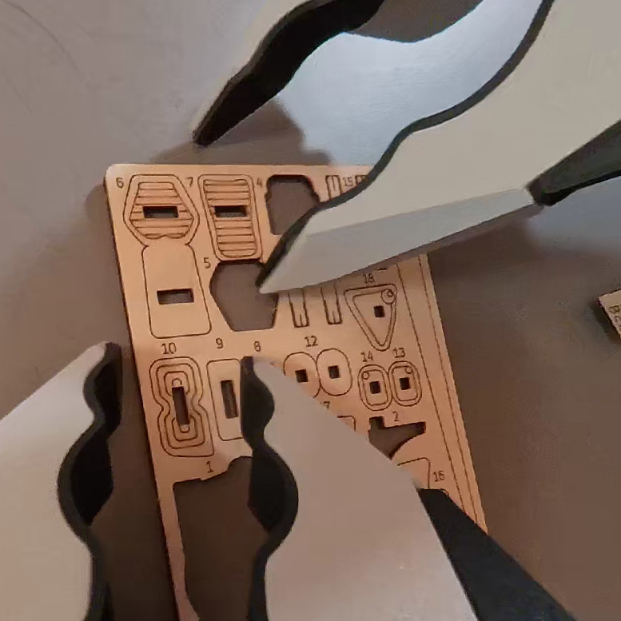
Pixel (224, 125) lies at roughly 17cm from the camera.
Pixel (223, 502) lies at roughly 15cm from the camera.
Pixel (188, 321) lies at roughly 16cm from the camera.
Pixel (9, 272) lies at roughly 14cm from the camera.
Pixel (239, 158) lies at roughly 18cm from the camera.
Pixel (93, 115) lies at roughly 17cm from the camera.
